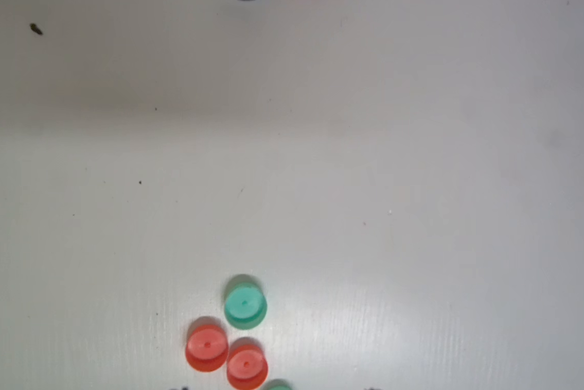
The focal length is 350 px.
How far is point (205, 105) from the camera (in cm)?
19.3
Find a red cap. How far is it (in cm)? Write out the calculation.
Location: (208, 346)
Edges: (207, 324), (207, 371)
Apparent size = 371 - 324 = 47 px
True size ≈ 2.9 cm
Distance from the camera = focal length * true size / apparent size = 350 * 2.9 / 47 = 21.6 cm
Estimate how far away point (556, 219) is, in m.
0.25
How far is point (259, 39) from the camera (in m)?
0.19
